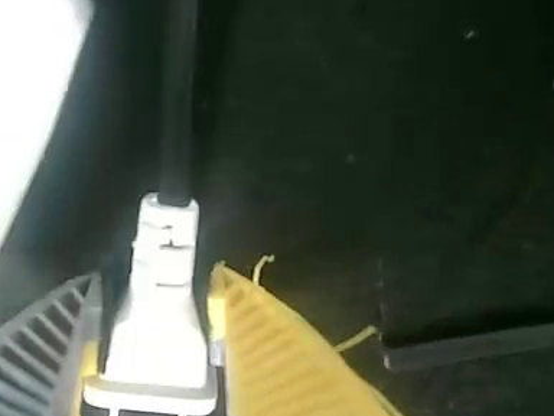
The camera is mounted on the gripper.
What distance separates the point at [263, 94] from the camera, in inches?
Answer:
4.1
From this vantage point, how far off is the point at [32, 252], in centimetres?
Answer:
11.2
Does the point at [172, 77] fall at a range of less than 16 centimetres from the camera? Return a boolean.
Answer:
true
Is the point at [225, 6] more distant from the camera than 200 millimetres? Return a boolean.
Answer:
false
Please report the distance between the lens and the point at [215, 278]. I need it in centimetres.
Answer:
11.6
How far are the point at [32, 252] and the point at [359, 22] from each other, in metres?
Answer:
0.067
